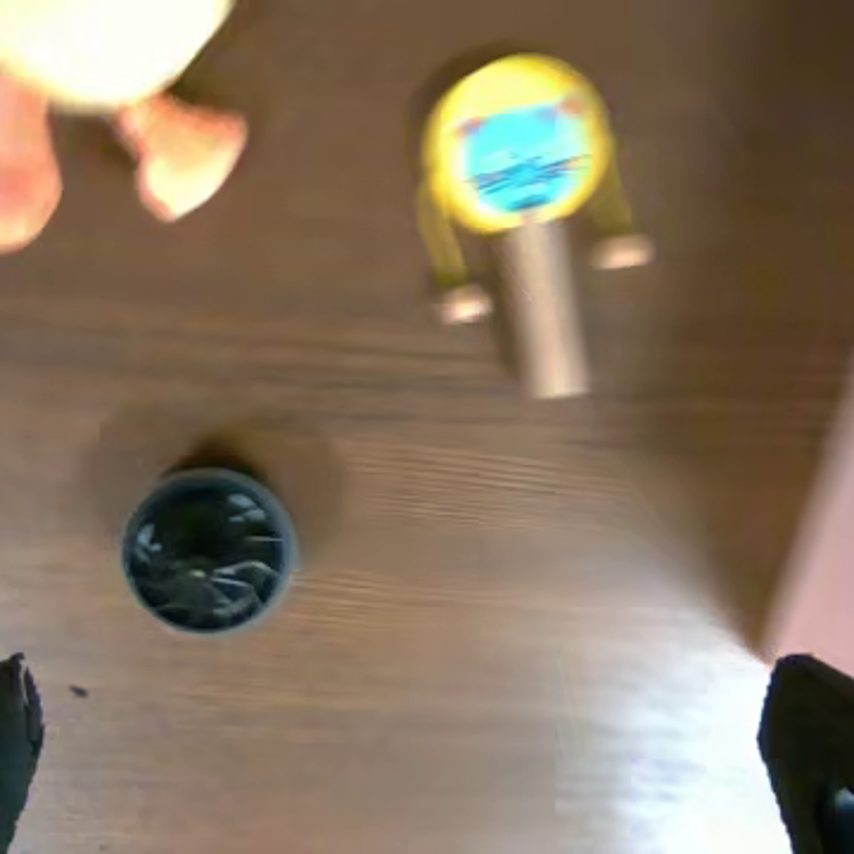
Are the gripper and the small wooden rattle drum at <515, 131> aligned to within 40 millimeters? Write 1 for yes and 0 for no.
0
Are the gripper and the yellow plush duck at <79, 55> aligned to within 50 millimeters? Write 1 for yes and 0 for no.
0
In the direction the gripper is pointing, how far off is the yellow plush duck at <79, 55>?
138 millimeters
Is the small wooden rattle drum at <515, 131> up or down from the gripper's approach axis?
up
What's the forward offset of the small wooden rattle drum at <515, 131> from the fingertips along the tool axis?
177 millimeters
